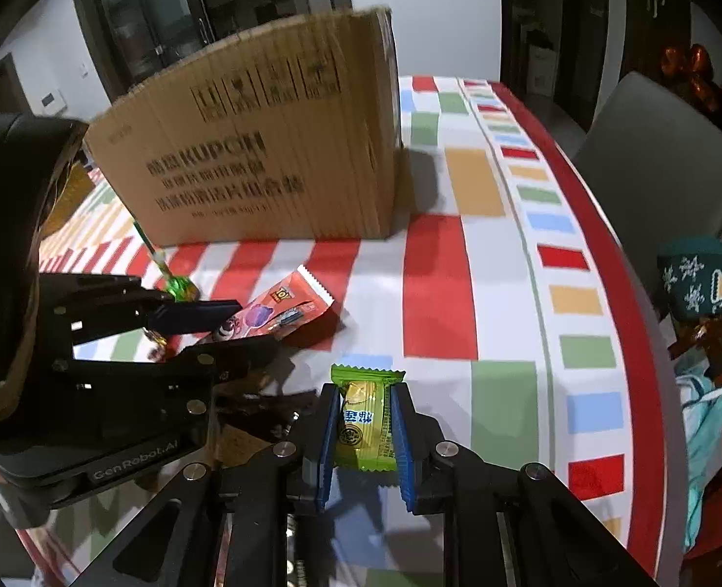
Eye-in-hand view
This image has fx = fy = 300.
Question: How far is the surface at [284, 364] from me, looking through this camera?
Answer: 162mm

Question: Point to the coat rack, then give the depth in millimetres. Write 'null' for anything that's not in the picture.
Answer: null

